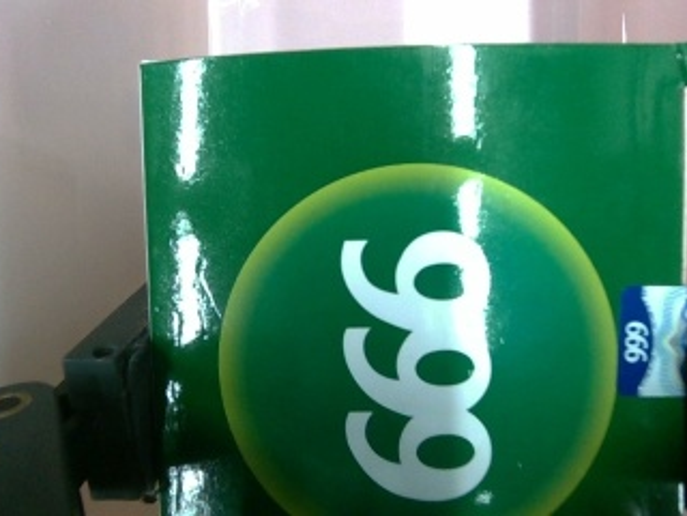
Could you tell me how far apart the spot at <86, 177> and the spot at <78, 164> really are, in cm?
0.6cm.
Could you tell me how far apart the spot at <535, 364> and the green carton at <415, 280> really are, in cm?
2.1cm.
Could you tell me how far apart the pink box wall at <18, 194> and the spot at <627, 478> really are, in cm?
21.1cm.
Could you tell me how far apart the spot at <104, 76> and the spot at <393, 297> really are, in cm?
16.9cm.
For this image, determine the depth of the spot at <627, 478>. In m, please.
0.068m.
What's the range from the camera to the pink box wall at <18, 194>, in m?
0.182m.
